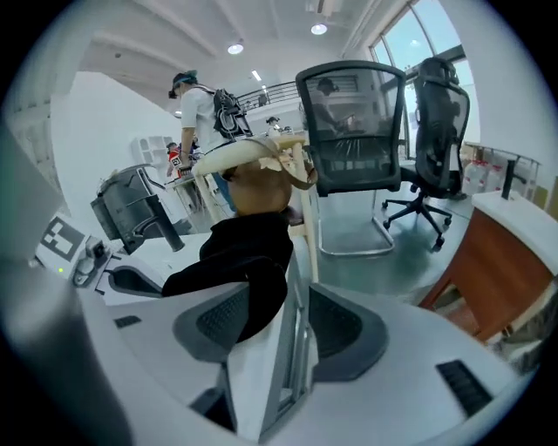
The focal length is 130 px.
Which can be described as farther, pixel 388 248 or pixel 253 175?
pixel 388 248

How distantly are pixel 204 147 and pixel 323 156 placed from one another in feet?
2.614

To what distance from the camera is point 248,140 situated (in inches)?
11.27

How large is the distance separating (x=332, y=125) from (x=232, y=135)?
639 mm

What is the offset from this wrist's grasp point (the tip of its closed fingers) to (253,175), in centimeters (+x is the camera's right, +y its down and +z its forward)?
(-8.3, -20.8, 33.7)

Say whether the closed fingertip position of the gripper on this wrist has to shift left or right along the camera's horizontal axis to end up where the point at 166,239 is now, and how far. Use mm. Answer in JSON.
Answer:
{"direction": "left", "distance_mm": 330}

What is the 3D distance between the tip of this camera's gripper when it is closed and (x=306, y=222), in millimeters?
345

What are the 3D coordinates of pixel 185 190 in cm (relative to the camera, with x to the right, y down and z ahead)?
(-198.2, -62.0, 240.8)

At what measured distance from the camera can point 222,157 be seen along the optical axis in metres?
0.300

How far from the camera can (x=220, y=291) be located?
0.083 metres

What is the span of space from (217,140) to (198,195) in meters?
2.134

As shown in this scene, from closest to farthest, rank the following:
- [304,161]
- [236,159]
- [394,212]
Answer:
[236,159] < [304,161] < [394,212]

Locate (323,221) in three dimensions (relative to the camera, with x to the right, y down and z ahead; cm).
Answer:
(39.3, 1.9, 110.9)

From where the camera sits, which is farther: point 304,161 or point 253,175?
point 253,175

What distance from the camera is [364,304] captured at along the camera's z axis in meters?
0.060

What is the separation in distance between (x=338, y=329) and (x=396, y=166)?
0.786 metres

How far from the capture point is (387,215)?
1.017m

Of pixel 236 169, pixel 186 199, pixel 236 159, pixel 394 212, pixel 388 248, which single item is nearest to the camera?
pixel 236 159

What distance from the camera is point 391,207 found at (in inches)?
42.59

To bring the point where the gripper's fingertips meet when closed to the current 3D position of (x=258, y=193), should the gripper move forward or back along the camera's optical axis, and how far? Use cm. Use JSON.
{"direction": "forward", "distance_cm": 36.6}

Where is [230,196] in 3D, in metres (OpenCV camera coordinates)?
(-0.204, -0.098, 0.531)

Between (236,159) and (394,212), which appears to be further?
(394,212)

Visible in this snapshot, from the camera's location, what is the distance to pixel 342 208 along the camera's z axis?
1.224 metres

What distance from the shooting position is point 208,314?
60 mm

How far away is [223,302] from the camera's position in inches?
2.88

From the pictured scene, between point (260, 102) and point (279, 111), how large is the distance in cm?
89.2

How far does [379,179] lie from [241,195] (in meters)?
0.663
